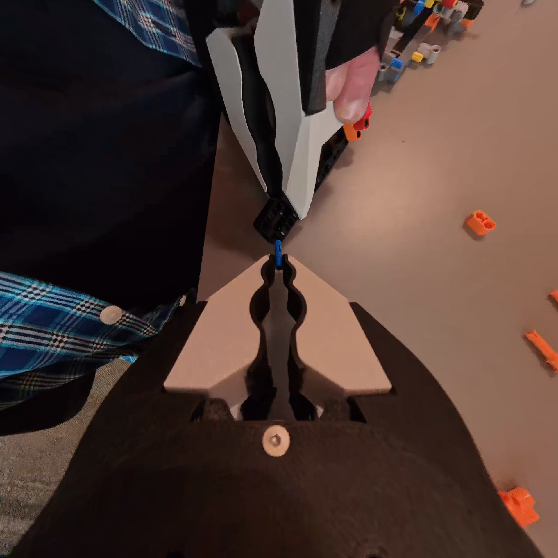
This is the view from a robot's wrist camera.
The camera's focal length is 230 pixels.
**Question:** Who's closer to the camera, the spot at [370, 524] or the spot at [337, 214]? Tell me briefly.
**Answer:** Pretty sure it's the spot at [370, 524].

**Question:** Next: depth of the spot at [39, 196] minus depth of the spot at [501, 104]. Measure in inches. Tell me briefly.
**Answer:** About -2.6in.

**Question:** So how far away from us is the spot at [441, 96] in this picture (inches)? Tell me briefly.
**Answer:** I'd say 7.1in.

